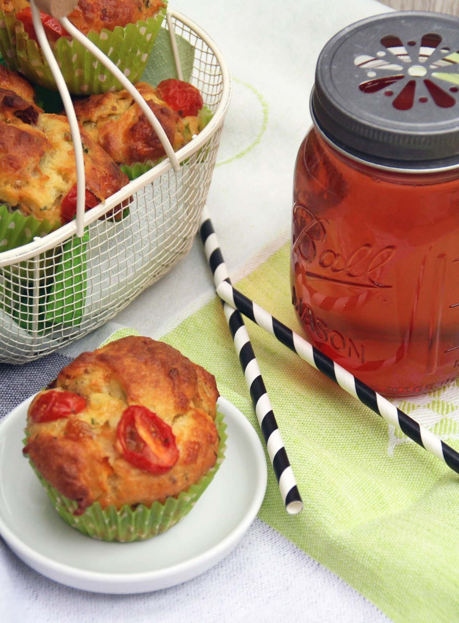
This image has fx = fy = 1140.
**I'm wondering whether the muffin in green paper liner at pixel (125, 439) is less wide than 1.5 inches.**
no

